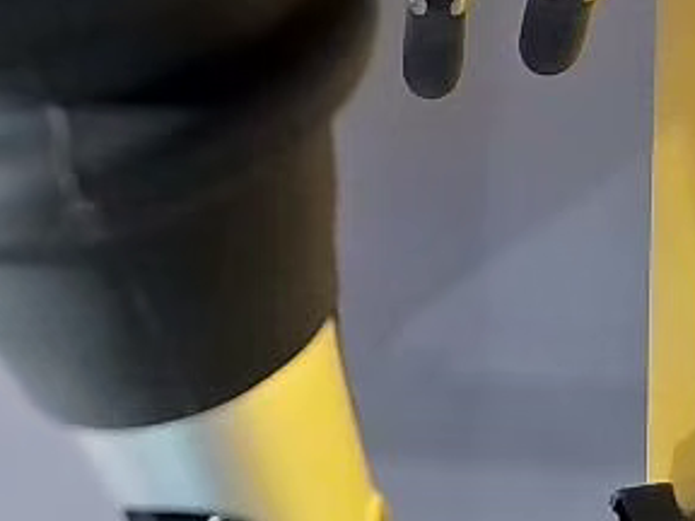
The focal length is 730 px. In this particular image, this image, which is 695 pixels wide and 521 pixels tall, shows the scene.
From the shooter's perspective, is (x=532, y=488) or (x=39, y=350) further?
(x=532, y=488)

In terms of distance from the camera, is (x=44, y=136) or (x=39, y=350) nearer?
(x=44, y=136)

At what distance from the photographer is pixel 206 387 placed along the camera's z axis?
0.281 feet

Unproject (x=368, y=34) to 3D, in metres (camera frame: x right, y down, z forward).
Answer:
(0.002, -0.023, 0.072)

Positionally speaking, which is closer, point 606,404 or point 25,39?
point 25,39

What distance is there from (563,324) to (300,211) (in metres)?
0.71

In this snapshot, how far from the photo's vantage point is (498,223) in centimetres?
76.8

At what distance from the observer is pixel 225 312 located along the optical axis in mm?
79

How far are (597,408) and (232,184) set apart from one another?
73.8cm

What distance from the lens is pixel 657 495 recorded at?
15.29 inches

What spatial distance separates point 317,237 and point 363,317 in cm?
72.2

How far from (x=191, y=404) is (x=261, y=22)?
0.152 ft

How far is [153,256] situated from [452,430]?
73.6cm

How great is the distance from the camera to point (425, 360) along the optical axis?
782 millimetres

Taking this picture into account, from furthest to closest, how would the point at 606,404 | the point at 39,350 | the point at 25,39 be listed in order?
the point at 606,404
the point at 39,350
the point at 25,39

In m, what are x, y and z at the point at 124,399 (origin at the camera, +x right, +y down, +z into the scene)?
(-0.025, 0.015, 0.085)

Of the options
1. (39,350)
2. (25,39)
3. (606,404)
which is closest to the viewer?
(25,39)

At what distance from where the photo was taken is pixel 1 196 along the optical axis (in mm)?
63

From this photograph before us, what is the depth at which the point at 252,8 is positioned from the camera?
60 mm

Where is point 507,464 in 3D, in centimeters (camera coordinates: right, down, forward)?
(16.5, 20.7, 75.9)

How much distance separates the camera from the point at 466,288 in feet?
2.54

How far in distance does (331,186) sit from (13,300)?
0.114ft

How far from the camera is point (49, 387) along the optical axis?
0.280ft
